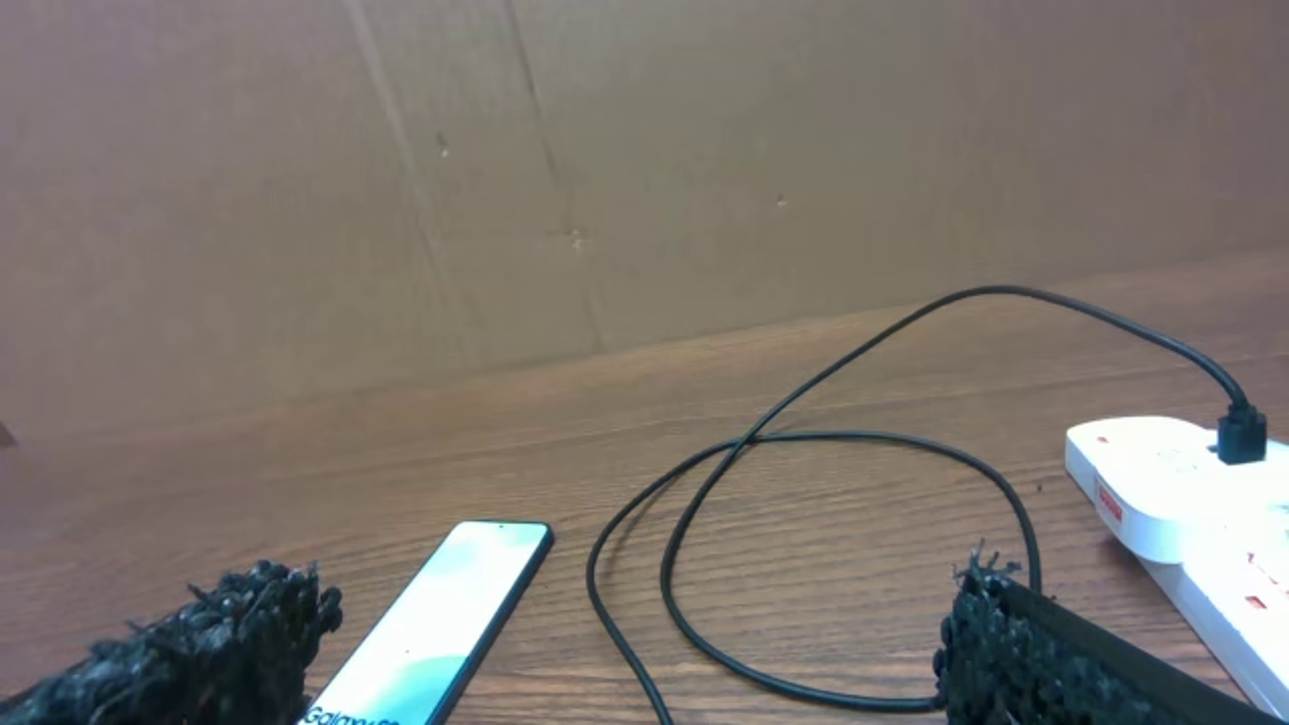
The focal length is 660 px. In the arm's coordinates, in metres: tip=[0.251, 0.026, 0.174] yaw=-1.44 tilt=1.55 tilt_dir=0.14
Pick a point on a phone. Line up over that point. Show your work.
Phone: pixel (399, 681)
Spot straight below the gripper: below the image
Offset right in the image: about -0.169 m
Offset up in the image: about 0.153 m
Image right, in the arm's axes = (cos(yaw), sin(yaw)) = (cos(-1.44), sin(-1.44)) = (0.130, -0.991)
Image up, in the arm's axes = (-sin(yaw), cos(yaw)) = (0.991, 0.130)
Move = offset right * image right + offset up * image up = -0.169 * (0.130, -0.991) + 0.153 * (0.991, 0.130) = (0.130, 0.187) m
Goal = tip + move = (0.251, 0.026) + (0.130, 0.187) = (0.381, 0.213) m
Distance to move = sqrt(0.130^2 + 0.187^2) = 0.228 m
Already lined up (within 0.02 m)? 0.228 >= 0.02, so no
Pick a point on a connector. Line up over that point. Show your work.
Connector: pixel (1241, 425)
Spot straight below the gripper: below the image
Offset right in the image: about 0.214 m
Offset up in the image: about 0.149 m
Image right, in the arm's axes = (cos(yaw), sin(yaw)) = (cos(-1.44), sin(-1.44)) = (0.130, -0.991)
Image up, in the arm's axes = (-sin(yaw), cos(yaw)) = (0.991, 0.130)
Move = offset right * image right + offset up * image up = 0.214 * (0.130, -0.991) + 0.149 * (0.991, 0.130) = (0.175, -0.193) m
Goal = tip + move = (0.251, 0.026) + (0.175, -0.193) = (0.426, -0.167) m
Distance to move = sqrt(0.175^2 + (-0.193)^2) = 0.261 m
Already lined up (within 0.02 m)? 0.261 >= 0.02, so no
